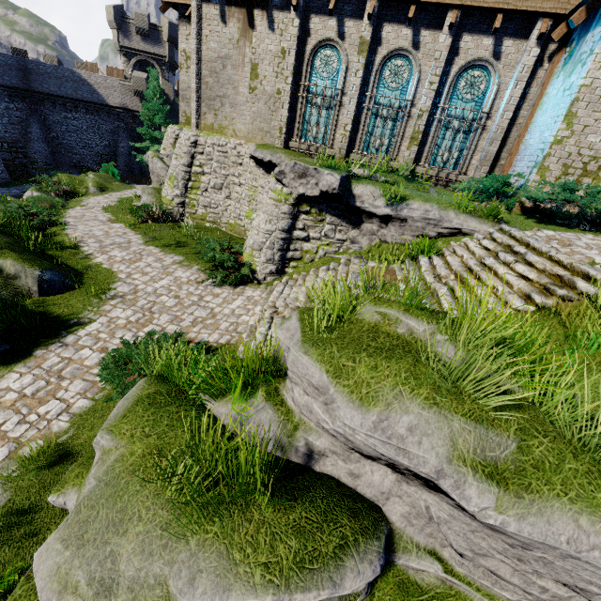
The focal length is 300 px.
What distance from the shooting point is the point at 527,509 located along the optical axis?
2.41 m

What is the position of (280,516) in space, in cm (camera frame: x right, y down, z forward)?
(-18, 198, 275)

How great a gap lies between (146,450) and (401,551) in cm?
297

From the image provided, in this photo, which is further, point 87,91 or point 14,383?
point 87,91

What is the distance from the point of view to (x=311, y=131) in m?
14.2

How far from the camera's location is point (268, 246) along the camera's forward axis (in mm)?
10727

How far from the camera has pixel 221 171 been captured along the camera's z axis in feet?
51.0

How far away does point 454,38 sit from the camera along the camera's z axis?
11.4 m

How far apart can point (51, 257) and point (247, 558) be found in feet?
37.6

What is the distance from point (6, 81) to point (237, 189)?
31.8 metres

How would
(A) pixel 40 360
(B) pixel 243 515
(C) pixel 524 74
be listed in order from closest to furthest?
(B) pixel 243 515 < (A) pixel 40 360 < (C) pixel 524 74

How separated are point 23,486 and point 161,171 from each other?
54.9 feet

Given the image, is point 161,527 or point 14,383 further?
point 14,383

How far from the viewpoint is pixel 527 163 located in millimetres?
10852

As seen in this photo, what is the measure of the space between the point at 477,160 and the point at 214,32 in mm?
13004

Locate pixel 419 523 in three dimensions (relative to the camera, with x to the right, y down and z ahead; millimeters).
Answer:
(1271, 2386, 3215)

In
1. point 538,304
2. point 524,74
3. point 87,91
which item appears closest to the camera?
point 538,304

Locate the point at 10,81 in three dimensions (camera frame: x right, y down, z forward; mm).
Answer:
(-27747, -21001, 28781)

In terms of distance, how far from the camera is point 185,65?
17.3 meters

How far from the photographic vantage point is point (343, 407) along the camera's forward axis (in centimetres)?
303

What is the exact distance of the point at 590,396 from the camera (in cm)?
275

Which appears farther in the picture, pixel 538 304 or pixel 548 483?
pixel 538 304

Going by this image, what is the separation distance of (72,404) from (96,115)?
38.8 m
